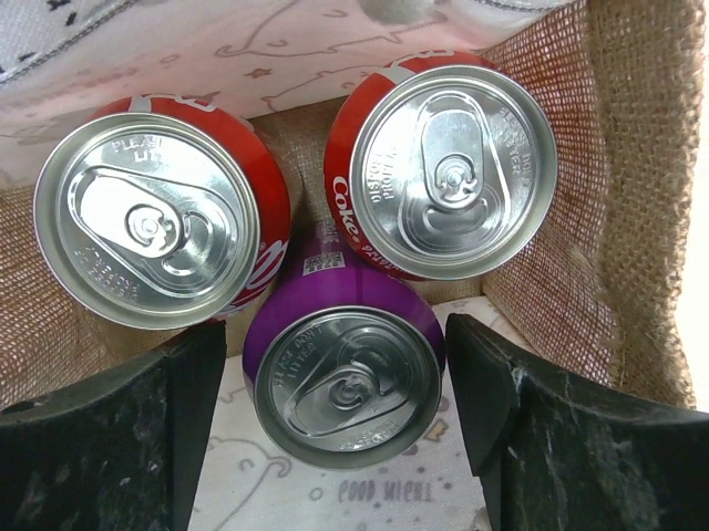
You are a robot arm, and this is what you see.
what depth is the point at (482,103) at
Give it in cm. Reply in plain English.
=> The camera's distance to the point at (482,103) comes out to 10.7 cm.
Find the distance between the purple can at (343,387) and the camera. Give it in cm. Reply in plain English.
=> The purple can at (343,387) is at a depth of 12.3 cm.
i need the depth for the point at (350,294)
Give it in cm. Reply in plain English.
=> Seen from the camera, the point at (350,294) lies at a depth of 12.2 cm.
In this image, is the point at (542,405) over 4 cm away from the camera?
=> Yes.
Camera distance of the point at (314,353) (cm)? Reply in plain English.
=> Seen from the camera, the point at (314,353) lies at a depth of 12.1 cm.
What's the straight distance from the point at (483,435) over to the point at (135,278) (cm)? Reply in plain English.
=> The distance of the point at (483,435) from the point at (135,278) is about 9.8 cm.
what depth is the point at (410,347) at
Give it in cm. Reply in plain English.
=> The camera depth at the point at (410,347) is 12.3 cm.
